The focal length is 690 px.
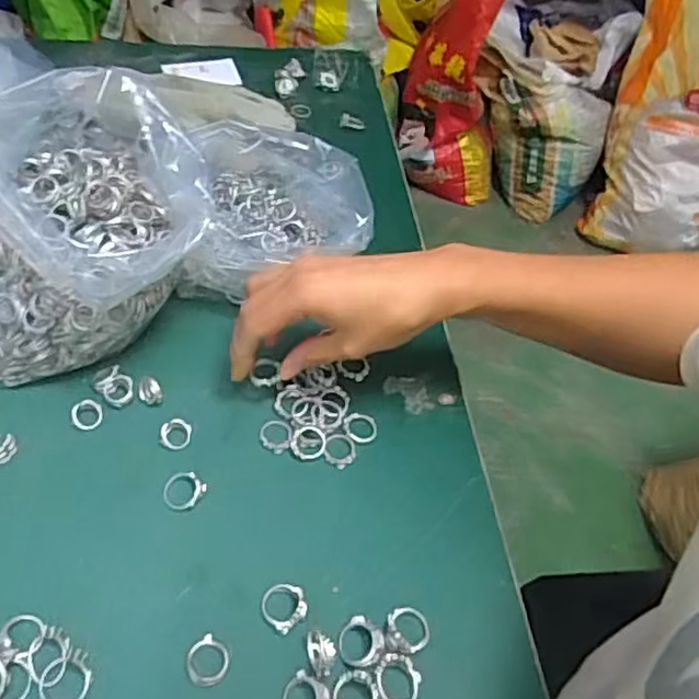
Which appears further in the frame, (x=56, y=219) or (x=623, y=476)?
(x=623, y=476)

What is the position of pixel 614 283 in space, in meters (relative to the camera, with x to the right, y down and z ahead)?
(0.149, -0.038, 0.402)

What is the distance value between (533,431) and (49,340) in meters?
1.15

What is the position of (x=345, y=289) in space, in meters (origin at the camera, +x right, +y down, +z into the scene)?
(-0.003, -0.033, 0.376)

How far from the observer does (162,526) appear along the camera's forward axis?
376mm

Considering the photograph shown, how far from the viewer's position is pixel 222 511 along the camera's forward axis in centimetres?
38.4

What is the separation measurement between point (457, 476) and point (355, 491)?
0.209 ft

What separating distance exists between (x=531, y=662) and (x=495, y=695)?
2.5cm

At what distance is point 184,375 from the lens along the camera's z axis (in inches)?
17.39

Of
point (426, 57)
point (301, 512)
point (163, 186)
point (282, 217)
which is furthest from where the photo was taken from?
point (426, 57)

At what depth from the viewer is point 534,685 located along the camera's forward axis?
13.98 inches

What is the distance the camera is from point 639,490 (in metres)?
1.34

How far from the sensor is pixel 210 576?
0.36 meters

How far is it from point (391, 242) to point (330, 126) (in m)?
0.15

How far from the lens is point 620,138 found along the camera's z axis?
1.74m

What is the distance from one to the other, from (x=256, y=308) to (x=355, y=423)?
0.10m

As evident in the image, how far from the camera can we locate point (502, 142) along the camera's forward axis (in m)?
1.82

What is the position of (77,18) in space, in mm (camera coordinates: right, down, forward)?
(-596, -725, 1408)

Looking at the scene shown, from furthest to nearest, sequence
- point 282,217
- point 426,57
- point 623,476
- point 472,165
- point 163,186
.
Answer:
point 472,165 → point 426,57 → point 623,476 → point 282,217 → point 163,186

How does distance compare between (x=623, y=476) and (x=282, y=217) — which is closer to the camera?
(x=282, y=217)

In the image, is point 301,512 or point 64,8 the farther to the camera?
point 64,8

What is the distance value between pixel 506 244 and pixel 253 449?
1.65 m

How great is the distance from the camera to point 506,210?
193.9 cm
